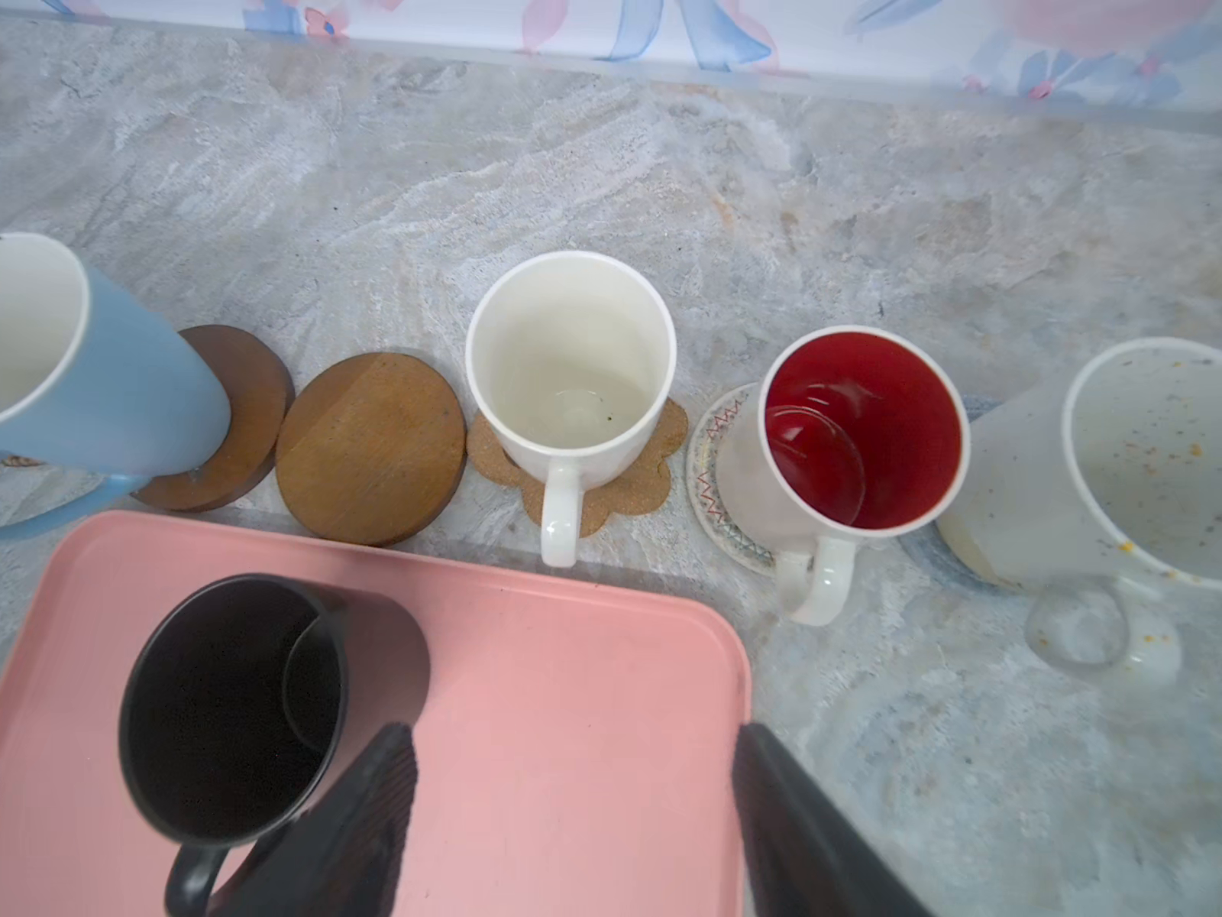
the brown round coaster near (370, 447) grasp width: 0.107 m
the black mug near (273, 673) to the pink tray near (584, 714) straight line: 0.156 m
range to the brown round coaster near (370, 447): 0.294 m
